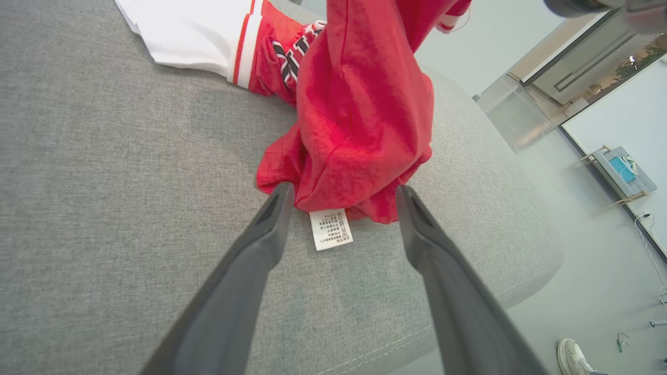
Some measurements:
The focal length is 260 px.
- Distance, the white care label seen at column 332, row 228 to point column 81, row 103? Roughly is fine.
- 0.17 meters
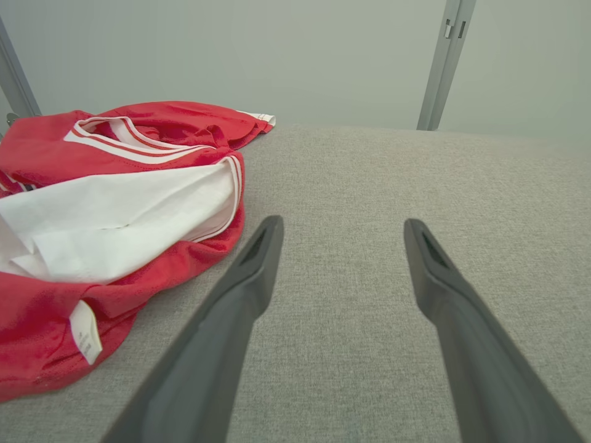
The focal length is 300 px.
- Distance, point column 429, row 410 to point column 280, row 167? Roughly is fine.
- 0.25 meters
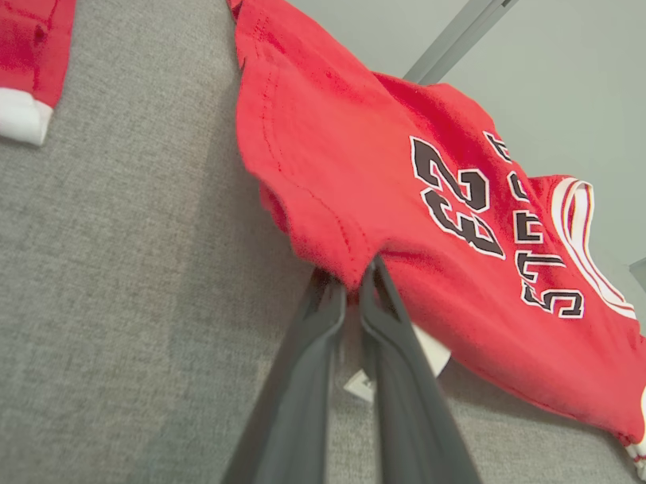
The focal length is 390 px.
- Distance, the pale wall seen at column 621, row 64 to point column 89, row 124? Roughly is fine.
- 0.83 meters
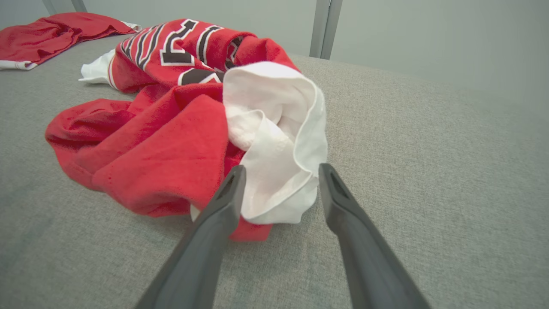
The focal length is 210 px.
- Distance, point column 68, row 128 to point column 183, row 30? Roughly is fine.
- 0.13 meters
